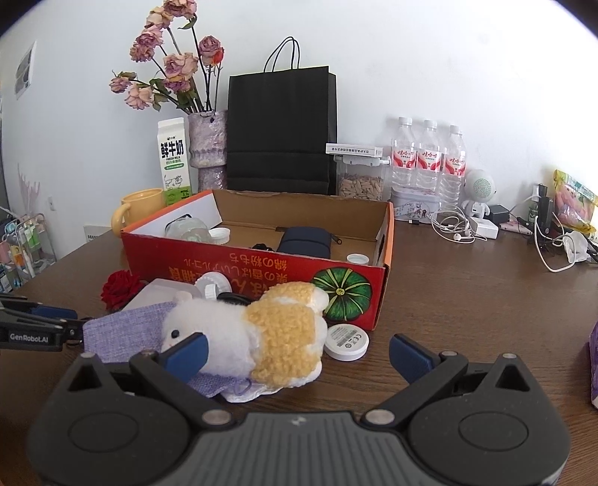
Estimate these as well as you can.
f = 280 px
Distance of point (x=415, y=79) relative to point (x=130, y=272) in cm? Tell me briefly.
Looks like 72.0 centimeters.
Is point (x=105, y=335) less than 43 centimeters away from where the picture was taken?
Yes.
From this vantage point, how far off is point (x=130, y=272) in cm? Answer in a sentence.
It's 35.8 centimeters away.
Determine whether point (x=469, y=289) is positioned farther from the camera than point (x=214, y=114).
No.
